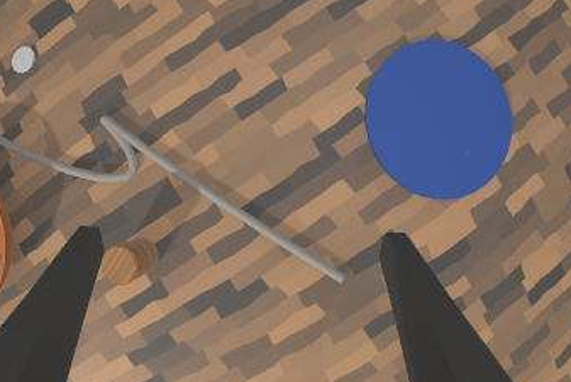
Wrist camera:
The approach depth from the fingertips to the coin near 22,60 is about 16 cm.
To grasp the coaster near 437,119, the jaws have to slide right.
In camera coordinates, the cylinder has a depth of 20 cm.
The forward offset of the coaster near 437,119 from the gripper's fingertips along the gripper's pointing direction is 11 cm.
The along-axis distance from the fingertips to the point at 270,38 works out to 15 cm.
Horizontally, the cylinder is offset from the gripper to the left.
The side offset from the fingertips to the coin near 22,60 works out to 15 cm left.
The in-plane displacement between the gripper axis and the point at 270,38 amounts to 1 cm right and 3 cm up.
